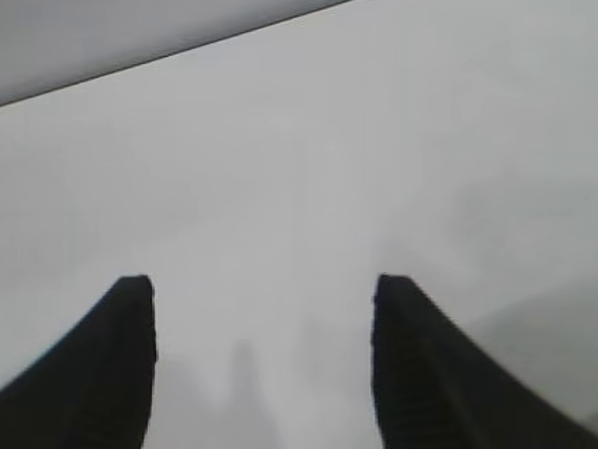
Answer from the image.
Please determine whether the spot at (x=491, y=280) is closer to the camera than the spot at (x=417, y=310). (Y/N) N
Please determine whether the spot at (x=455, y=119) is closer to the camera than the spot at (x=397, y=353). (Y/N) N
please estimate depth for the spot at (x=404, y=241)
Give it in millimeters. Tell me briefly. Close to 331 mm.
what depth is the spot at (x=4, y=120) at
Give it in millimeters. Tell me briefly. Close to 334 mm.
Find the distance between the spot at (x=253, y=306) and the spot at (x=491, y=280). Give it in millimeters. Tell me briefly. Close to 106 mm.
